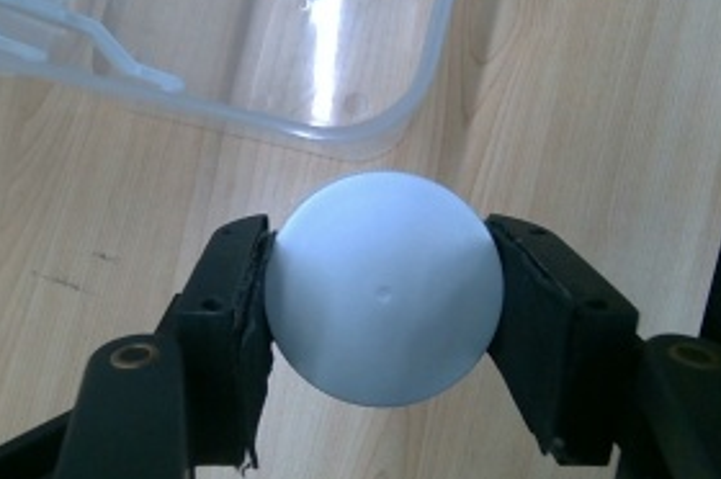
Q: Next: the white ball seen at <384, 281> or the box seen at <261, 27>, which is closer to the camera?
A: the white ball
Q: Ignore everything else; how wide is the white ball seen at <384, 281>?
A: 0.037 meters
